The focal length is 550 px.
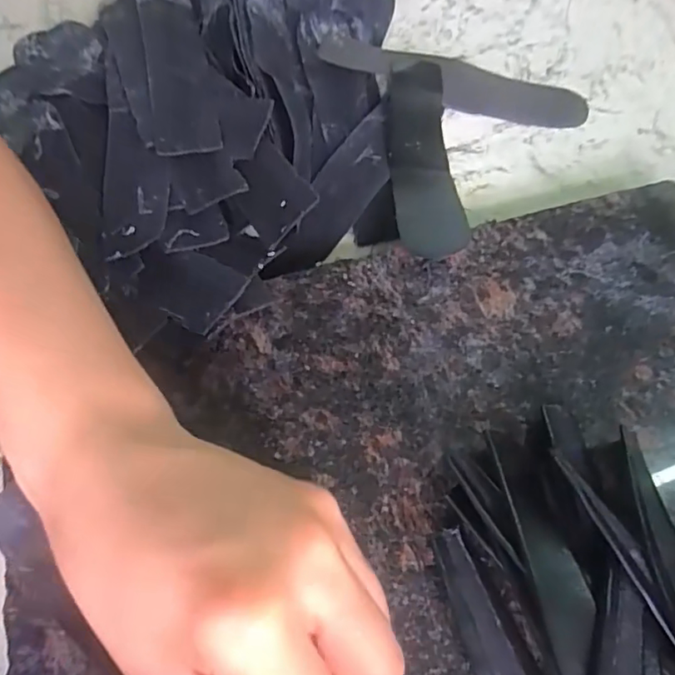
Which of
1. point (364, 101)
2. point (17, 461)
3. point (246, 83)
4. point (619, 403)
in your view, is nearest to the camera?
point (17, 461)

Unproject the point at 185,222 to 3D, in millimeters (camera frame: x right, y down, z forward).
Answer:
(-78, -58, 297)

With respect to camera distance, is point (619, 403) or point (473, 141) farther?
point (473, 141)

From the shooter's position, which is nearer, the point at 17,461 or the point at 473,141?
the point at 17,461

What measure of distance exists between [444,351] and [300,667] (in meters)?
0.157

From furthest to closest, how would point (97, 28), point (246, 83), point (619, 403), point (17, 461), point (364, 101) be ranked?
point (97, 28) → point (364, 101) → point (246, 83) → point (619, 403) → point (17, 461)

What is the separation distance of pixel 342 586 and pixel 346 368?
11.8 centimetres

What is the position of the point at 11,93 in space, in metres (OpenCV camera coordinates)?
(-0.210, -0.155, 0.385)

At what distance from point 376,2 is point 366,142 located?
0.138m

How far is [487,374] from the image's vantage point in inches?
9.72

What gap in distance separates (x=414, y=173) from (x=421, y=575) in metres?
0.233

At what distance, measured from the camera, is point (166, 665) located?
14.8cm

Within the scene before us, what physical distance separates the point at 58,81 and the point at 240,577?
0.368 meters

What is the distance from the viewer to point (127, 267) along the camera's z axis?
0.937 ft

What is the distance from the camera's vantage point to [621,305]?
260mm

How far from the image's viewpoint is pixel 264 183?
29.6 centimetres

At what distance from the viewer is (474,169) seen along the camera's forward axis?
343mm

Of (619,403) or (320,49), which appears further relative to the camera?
(320,49)

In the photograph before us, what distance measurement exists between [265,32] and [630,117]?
0.809 feet

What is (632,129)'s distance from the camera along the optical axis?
1.152 ft

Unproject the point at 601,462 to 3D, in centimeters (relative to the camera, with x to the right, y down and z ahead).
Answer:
(11.2, 5.3, 22.1)

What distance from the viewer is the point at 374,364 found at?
25.3 cm

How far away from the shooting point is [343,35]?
39.4 centimetres
